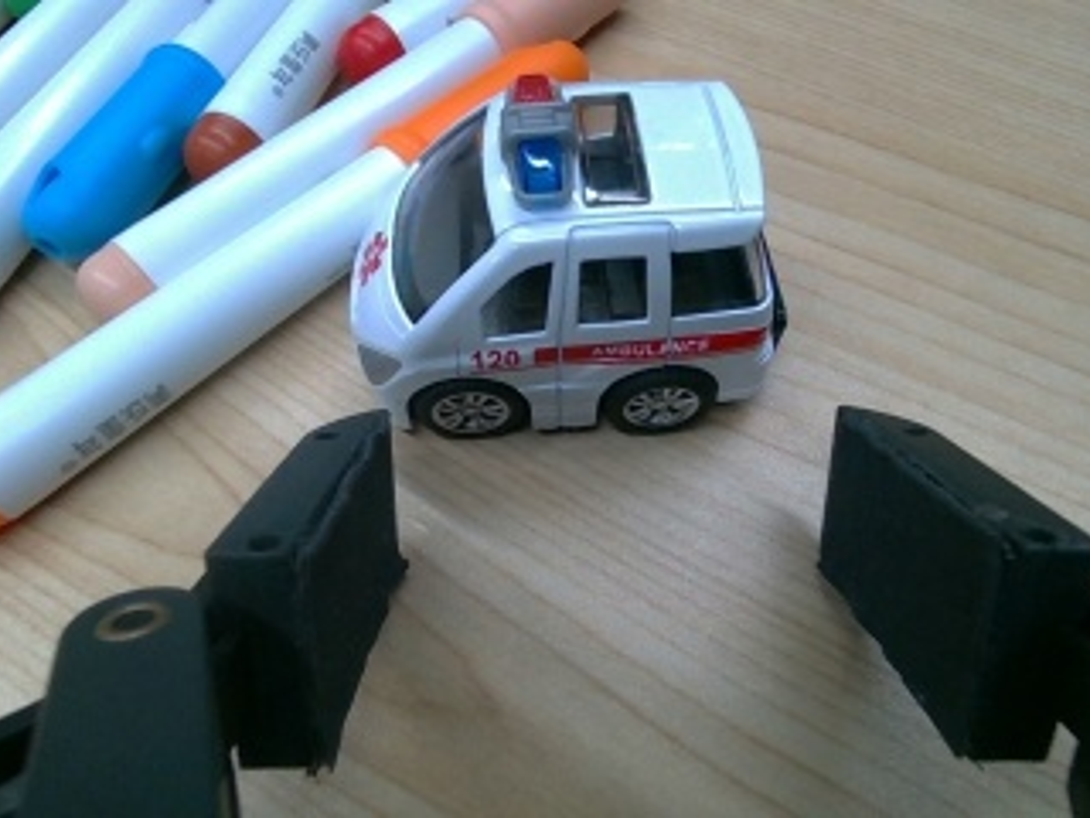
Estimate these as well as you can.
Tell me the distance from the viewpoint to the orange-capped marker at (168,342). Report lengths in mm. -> 117 mm
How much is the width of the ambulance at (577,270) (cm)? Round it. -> 6 cm
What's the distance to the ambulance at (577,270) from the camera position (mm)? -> 93 mm
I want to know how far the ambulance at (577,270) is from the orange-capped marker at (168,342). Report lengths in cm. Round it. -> 7 cm
